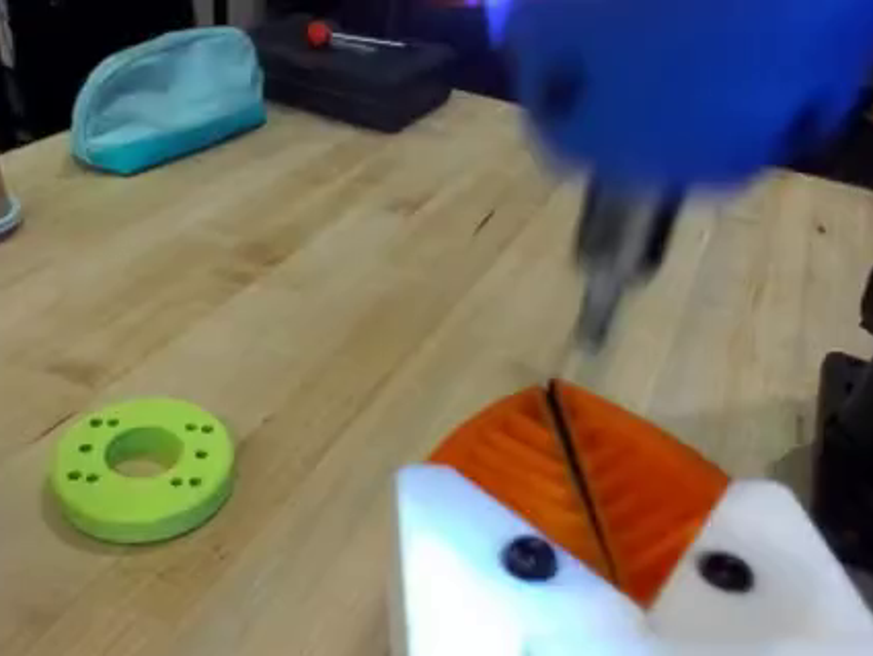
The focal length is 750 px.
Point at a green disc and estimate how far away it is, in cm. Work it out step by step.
Position in the image: (126, 506)
Opposite edges: (52, 469), (231, 469)
Size in pixels = 231 − 52 = 179 px
True size ≈ 8.5 cm
Depth = focal length × true size ÷ size in pixels = 750 × 8.5 ÷ 179 = 35.6 cm
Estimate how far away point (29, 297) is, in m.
0.508
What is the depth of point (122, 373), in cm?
45.0
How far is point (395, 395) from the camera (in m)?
0.455
